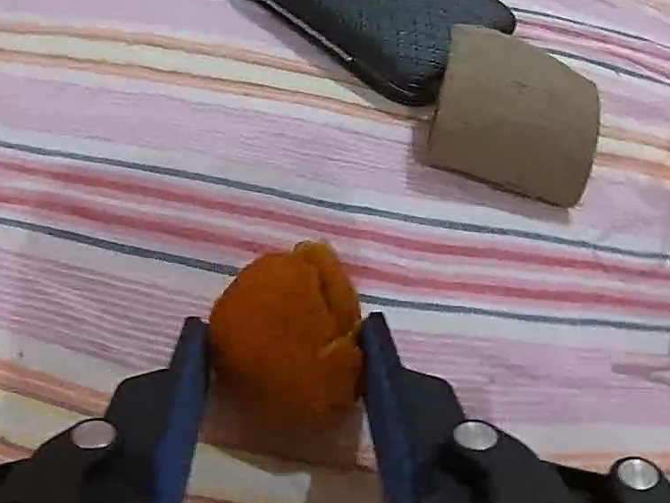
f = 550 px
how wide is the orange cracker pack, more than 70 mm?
I can't see the orange cracker pack here.

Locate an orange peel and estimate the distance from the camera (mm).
column 289, row 340, 107 mm

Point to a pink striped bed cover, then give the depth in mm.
column 15, row 130, 169 mm

